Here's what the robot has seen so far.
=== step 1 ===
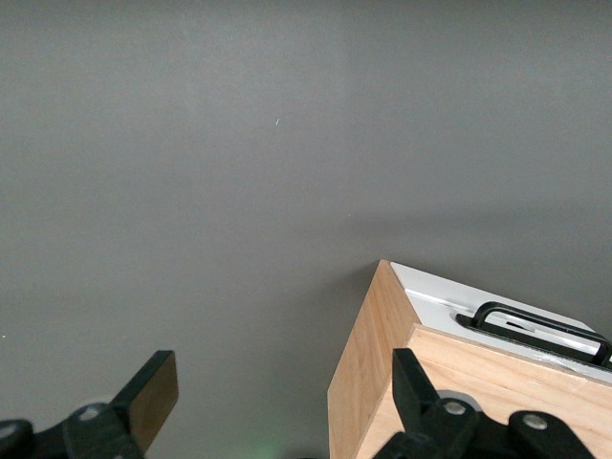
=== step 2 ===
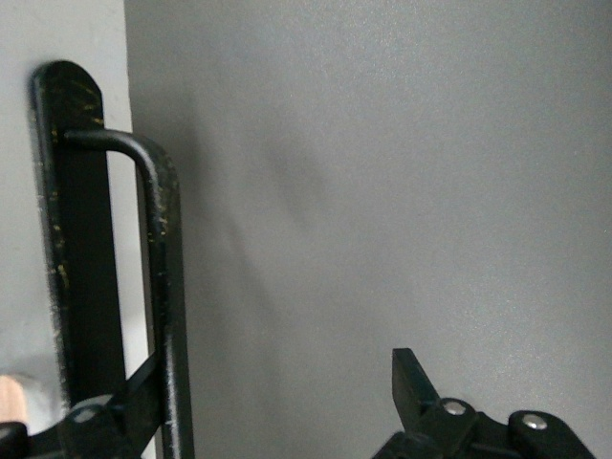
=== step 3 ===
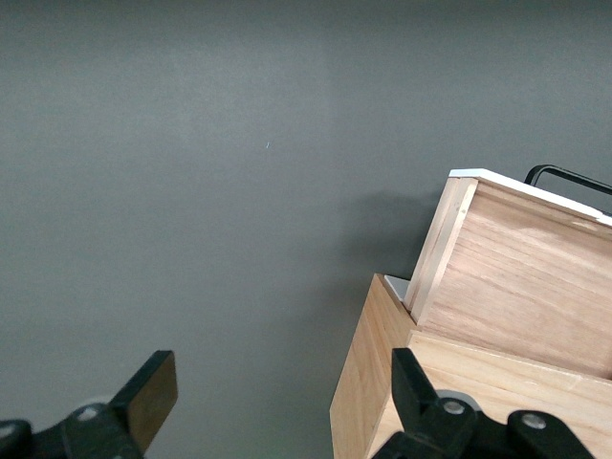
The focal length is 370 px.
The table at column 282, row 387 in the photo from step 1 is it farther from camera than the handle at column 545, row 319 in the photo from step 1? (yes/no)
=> yes
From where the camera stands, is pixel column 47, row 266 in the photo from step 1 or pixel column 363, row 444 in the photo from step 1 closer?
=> pixel column 363, row 444 in the photo from step 1
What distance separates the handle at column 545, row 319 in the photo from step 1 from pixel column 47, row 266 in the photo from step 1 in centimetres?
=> around 71.1cm
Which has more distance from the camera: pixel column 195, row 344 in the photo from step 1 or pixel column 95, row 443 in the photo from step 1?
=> pixel column 195, row 344 in the photo from step 1
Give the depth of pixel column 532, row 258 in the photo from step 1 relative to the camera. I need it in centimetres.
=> around 56.5cm
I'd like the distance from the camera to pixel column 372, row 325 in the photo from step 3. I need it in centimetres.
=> around 52.2cm
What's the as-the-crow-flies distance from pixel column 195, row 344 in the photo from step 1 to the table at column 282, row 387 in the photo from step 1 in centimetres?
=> around 16.6cm
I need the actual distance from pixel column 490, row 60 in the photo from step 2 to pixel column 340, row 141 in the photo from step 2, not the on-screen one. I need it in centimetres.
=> around 11.0cm
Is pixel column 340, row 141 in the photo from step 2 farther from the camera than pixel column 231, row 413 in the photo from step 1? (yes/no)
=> no
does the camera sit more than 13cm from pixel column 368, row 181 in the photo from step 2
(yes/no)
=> yes
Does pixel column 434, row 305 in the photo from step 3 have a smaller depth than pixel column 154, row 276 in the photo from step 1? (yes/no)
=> yes
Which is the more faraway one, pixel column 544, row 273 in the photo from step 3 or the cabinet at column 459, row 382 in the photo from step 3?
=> pixel column 544, row 273 in the photo from step 3
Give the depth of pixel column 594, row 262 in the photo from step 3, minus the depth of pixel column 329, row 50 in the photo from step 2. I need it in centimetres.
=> 21.7cm
